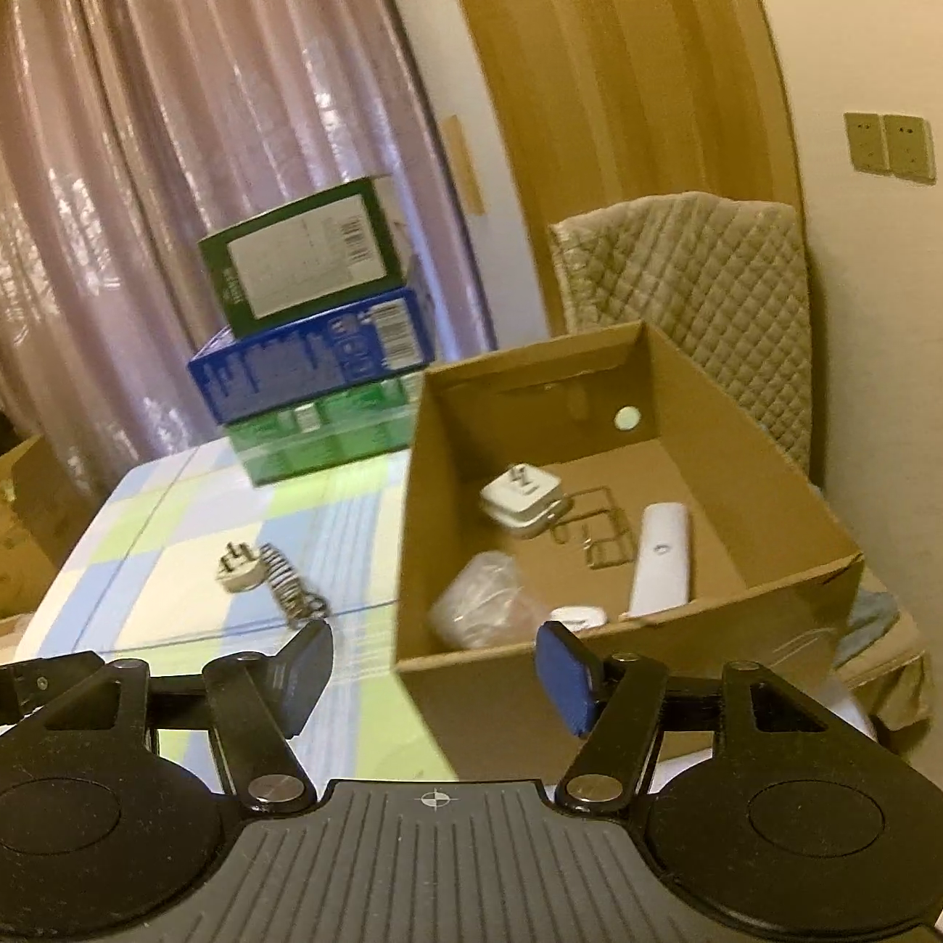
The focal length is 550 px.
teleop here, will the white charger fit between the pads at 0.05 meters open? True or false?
false
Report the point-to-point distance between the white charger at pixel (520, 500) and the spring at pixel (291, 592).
0.206 meters
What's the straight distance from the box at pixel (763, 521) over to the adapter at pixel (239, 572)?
0.450 meters
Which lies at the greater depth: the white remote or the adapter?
the adapter
